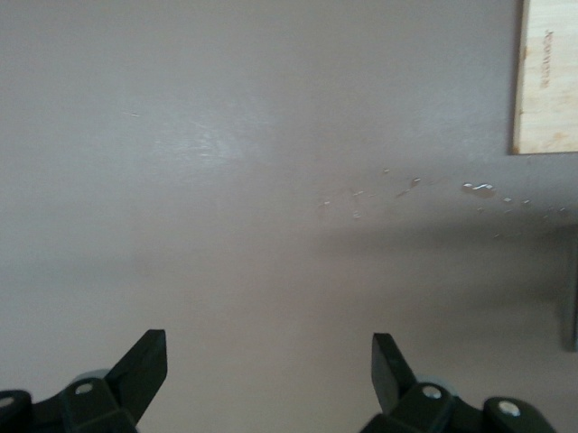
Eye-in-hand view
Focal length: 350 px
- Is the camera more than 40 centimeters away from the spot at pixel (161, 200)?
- Yes
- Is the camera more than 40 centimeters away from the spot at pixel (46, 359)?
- Yes
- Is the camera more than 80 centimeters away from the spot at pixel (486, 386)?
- No
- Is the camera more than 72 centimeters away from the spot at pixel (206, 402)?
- No
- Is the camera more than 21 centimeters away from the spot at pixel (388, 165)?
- Yes
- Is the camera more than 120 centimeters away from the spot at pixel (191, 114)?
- No
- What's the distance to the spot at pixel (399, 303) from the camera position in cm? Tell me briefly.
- Its depth is about 53.2 centimeters.
